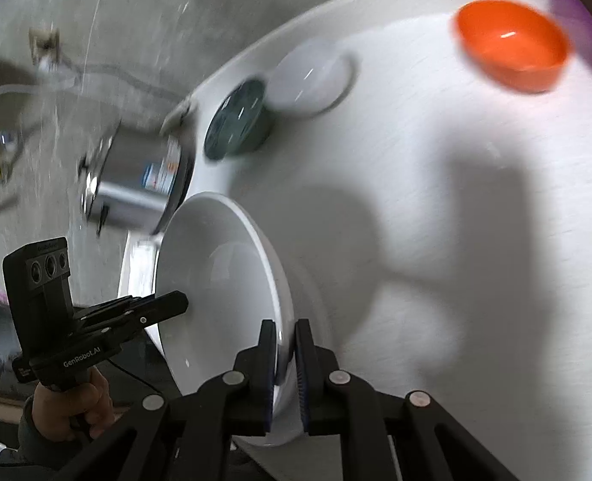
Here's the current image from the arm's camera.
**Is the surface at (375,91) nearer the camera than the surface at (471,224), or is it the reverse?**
Looks like the surface at (471,224).

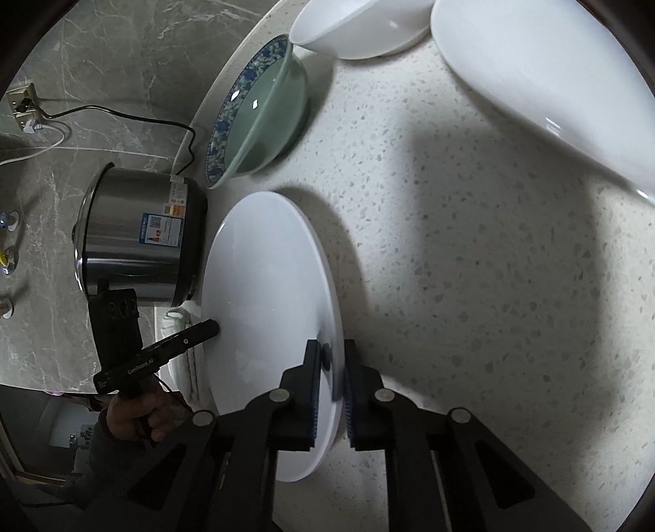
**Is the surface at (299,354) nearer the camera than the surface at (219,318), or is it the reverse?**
Looks like the surface at (299,354).

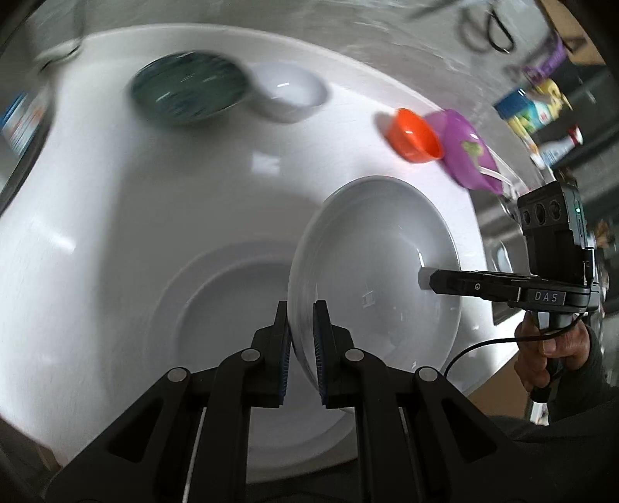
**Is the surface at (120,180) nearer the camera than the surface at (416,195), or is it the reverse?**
Looks like the surface at (416,195).

